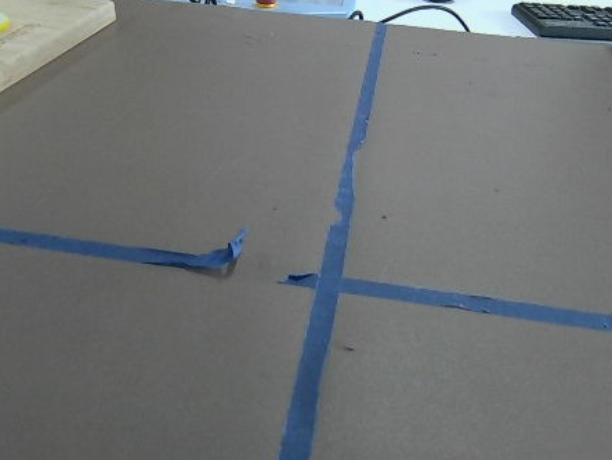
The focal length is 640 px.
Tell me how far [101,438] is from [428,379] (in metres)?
0.114

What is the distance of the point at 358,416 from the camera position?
217mm

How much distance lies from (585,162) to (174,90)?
27.1 cm

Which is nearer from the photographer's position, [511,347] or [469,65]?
[511,347]

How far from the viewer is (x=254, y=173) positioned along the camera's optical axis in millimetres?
349

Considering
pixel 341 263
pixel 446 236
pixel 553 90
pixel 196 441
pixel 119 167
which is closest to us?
pixel 196 441

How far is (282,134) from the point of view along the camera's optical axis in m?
0.393

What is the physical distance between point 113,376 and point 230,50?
1.150 feet

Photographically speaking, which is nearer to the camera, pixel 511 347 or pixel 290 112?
pixel 511 347

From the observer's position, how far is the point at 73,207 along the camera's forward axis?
31.0cm

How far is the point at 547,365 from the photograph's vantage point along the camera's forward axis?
243mm

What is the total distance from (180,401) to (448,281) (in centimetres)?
12.8

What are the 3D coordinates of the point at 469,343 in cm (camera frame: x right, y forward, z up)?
(6.3, 25.0, -4.4)

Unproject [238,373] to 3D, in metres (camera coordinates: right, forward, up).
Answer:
(-0.024, 0.229, -0.051)

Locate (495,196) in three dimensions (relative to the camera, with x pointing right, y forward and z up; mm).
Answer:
(103, 347, 18)

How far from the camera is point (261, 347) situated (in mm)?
241

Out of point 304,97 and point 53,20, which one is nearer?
point 304,97

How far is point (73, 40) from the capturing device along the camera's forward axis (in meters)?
0.489

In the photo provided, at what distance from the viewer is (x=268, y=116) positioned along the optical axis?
0.413m

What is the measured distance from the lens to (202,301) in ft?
0.851

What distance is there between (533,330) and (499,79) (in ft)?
0.968

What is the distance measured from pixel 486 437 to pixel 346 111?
0.264 meters

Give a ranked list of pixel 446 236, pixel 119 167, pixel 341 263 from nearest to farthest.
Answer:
1. pixel 341 263
2. pixel 446 236
3. pixel 119 167
